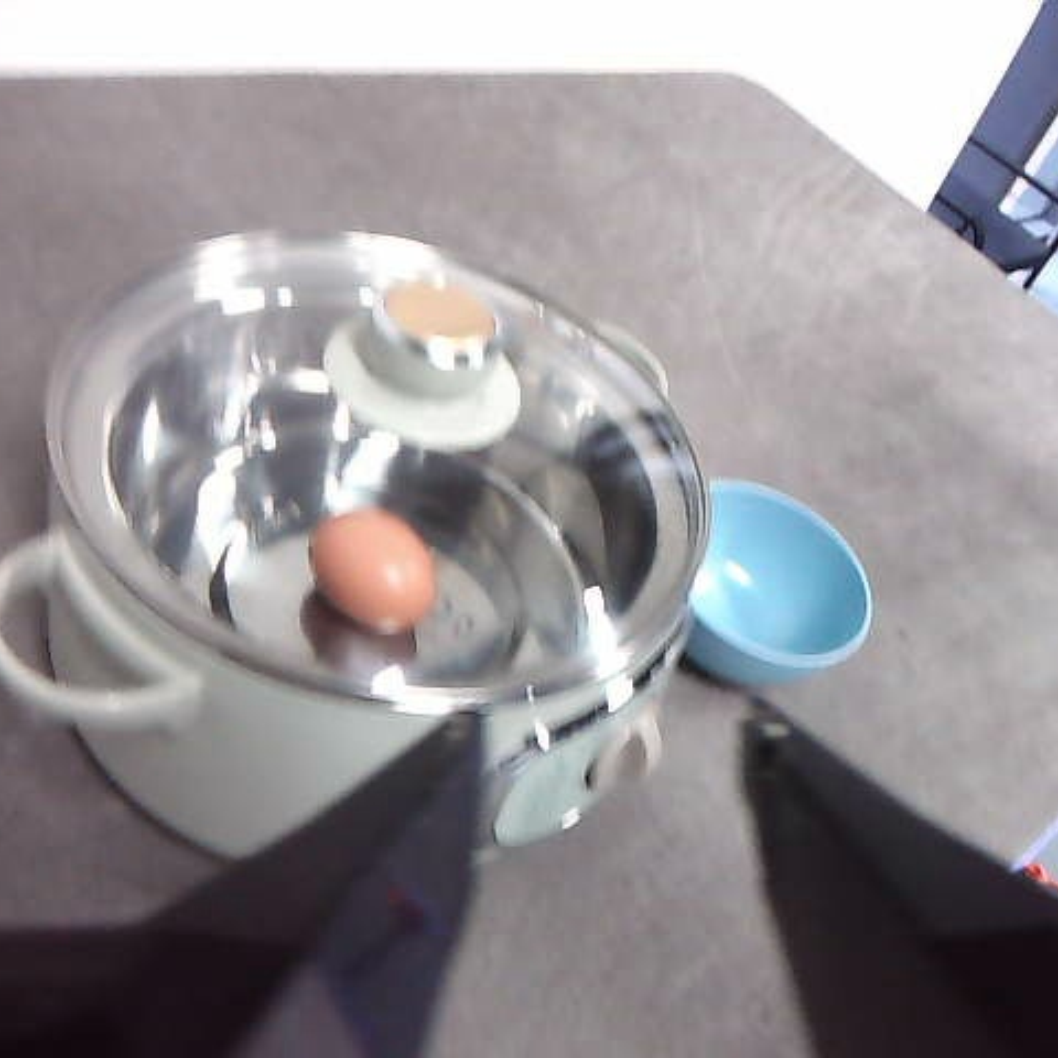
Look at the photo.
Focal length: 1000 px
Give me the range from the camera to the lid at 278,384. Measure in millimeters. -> About 442 mm from the camera.
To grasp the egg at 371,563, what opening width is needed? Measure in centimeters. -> My estimate is 5.8 cm.
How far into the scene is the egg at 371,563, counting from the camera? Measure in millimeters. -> It's 428 mm away.
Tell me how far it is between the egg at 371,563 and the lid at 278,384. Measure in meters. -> It's about 0.091 m.
